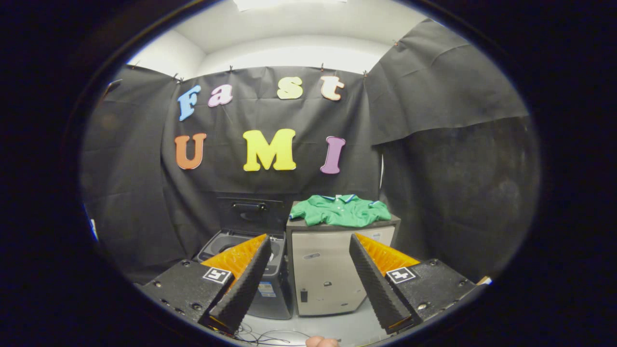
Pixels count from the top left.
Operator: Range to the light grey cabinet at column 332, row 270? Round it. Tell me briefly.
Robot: Maybe 46 cm.
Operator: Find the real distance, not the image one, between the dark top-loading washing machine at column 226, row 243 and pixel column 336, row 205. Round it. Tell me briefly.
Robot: Roughly 61 cm in a straight line.
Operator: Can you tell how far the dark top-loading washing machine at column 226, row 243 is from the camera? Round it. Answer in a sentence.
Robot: Its depth is about 65 cm.
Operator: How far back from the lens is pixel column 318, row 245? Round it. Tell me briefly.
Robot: 45 cm or so.
